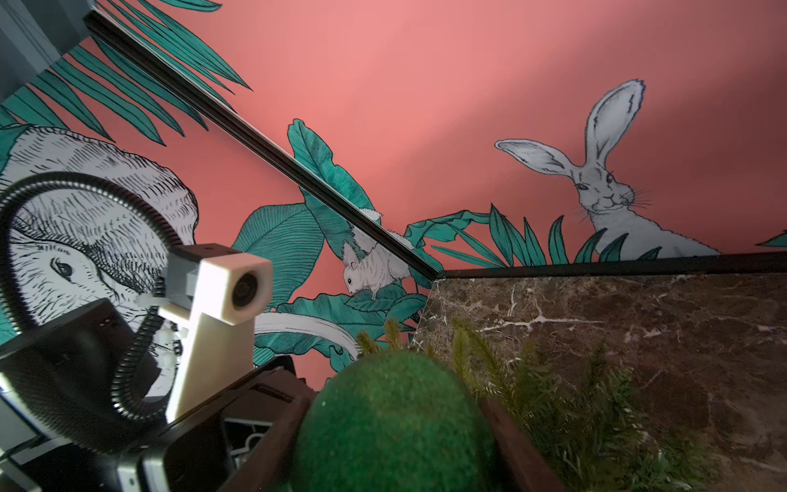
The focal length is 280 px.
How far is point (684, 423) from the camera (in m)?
0.320
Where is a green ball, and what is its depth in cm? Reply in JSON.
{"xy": [394, 431], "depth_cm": 6.6}
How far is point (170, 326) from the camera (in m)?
0.152
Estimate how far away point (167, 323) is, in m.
0.152
